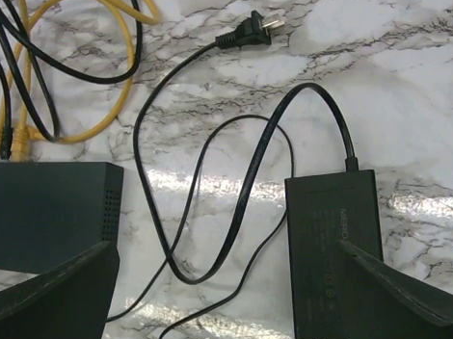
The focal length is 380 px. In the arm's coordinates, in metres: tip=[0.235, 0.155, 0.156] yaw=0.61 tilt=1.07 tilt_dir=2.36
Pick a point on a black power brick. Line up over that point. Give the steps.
Black power brick: pixel (333, 208)
Where the gripper would land: (291, 257)
Error right in the image ≈ 0.035 m
Error up in the image ≈ 0.029 m
Image right, in the arm's axes = (cos(yaw), sin(yaw)) = (cos(0.61), sin(0.61)) = (0.820, 0.573)
Image up, in the arm's axes = (-sin(yaw), cos(yaw)) = (-0.573, 0.820)
Move = error right × image right + error up × image up = 0.035 × (0.820, 0.573) + 0.029 × (-0.573, 0.820) = (0.012, 0.044) m
New position = tip + move = (0.235, 0.155) + (0.012, 0.044) = (0.247, 0.199) m
Distance to move = √(0.012² + 0.044²) = 0.046 m
Lined up to begin with (within 0.02 m)? 0.046 ≥ 0.02, so no
